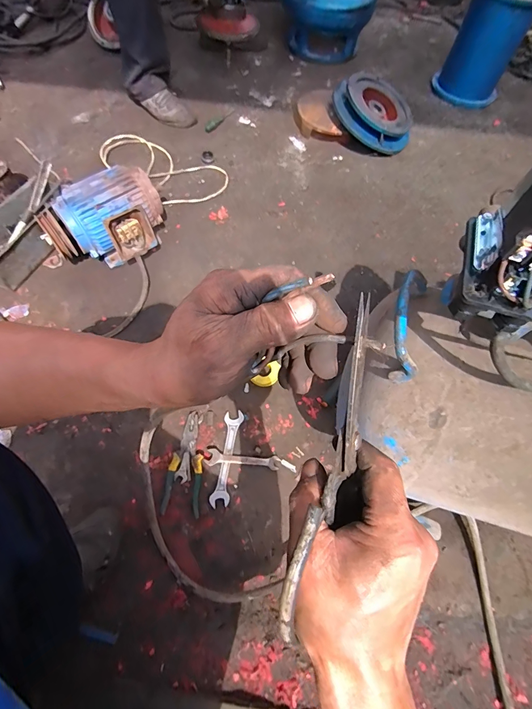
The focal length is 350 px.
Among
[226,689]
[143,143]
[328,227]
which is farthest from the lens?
[143,143]

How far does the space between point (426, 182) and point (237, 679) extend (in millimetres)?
1452

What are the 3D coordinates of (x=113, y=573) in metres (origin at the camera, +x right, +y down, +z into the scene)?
(-0.265, 0.381, 0.610)

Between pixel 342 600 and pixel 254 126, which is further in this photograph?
pixel 254 126

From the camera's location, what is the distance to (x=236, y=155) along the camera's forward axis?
1.174 metres

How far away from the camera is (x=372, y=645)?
17.9cm

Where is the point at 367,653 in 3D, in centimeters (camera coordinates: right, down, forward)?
(5.2, 15.2, 17.9)

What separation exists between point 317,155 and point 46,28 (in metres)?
1.291

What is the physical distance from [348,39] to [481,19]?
1.607ft

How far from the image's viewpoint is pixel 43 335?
0.259 m

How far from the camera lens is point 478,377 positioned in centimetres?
38.5

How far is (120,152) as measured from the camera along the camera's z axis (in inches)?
44.73

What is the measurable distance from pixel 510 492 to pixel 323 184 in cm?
102.0

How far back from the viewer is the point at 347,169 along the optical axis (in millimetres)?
1189

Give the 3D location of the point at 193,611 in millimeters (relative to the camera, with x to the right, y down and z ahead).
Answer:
(-125, 443, 606)

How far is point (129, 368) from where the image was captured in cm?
22.5

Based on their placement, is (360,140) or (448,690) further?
(360,140)

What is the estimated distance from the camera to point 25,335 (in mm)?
263

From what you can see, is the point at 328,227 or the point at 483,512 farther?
the point at 328,227

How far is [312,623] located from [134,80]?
1.530m

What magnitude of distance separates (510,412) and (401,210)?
93.1 cm

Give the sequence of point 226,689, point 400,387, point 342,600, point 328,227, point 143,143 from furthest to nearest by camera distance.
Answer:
point 143,143 → point 328,227 → point 226,689 → point 400,387 → point 342,600

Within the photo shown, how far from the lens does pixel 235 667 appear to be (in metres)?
0.565
